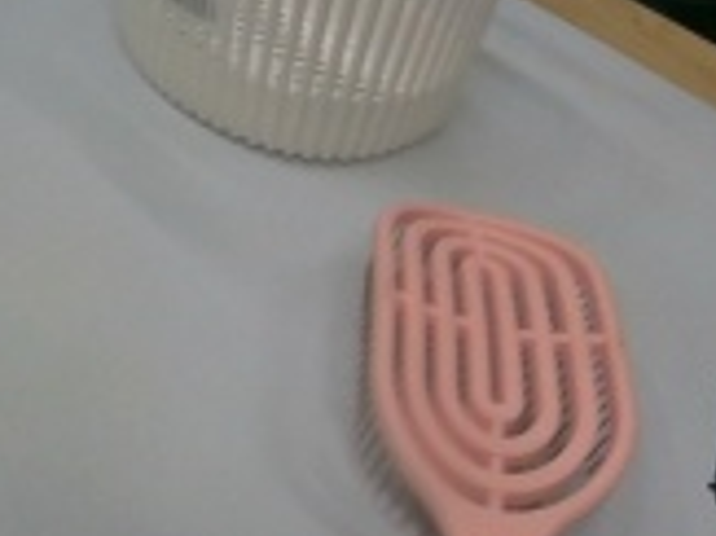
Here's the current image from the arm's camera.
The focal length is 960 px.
How far from the camera would you say the point at (90, 90) is?
0.367 meters.
Tell me the distance from the viewpoint to the point at (239, 454).
0.266 meters.
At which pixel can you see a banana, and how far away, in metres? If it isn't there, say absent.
absent
